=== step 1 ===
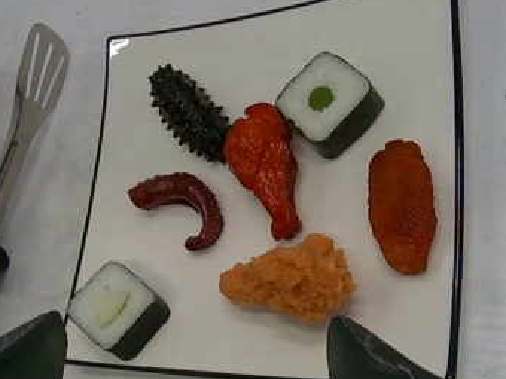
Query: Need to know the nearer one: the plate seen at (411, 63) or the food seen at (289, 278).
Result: the food
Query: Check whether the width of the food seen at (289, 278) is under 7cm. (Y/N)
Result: Y
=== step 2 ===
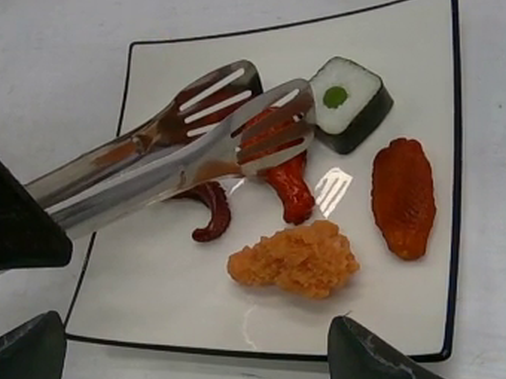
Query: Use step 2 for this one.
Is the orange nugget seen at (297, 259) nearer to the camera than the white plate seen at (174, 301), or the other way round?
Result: The nearer one is the orange nugget.
